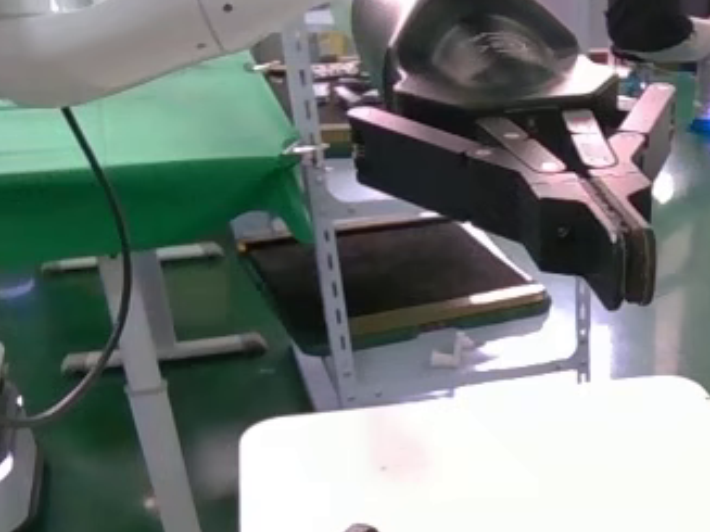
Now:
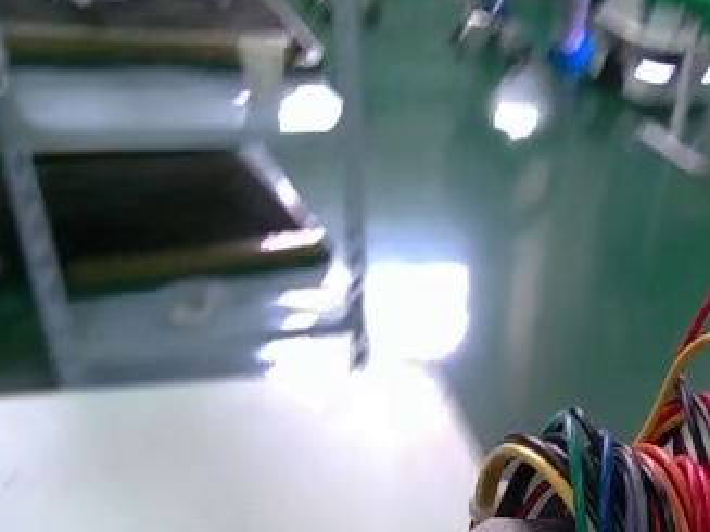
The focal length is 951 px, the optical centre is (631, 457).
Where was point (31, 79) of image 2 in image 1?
[326, 165]
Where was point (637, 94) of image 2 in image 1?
out of view
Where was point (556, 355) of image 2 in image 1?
out of view
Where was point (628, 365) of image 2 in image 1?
out of view
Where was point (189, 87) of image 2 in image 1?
hidden
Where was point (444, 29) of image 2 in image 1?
hidden
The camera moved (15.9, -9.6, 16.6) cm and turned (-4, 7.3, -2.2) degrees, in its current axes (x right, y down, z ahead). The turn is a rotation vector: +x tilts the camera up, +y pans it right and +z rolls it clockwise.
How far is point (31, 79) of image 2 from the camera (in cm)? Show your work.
Match in image 1: (326, 165)
Lens distortion: too large to triangulate
Estimated depth ≈ 137.0 cm
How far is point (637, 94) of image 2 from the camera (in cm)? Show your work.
Match in image 1: out of view, so can't triangulate
Estimated depth ≈ 407.5 cm
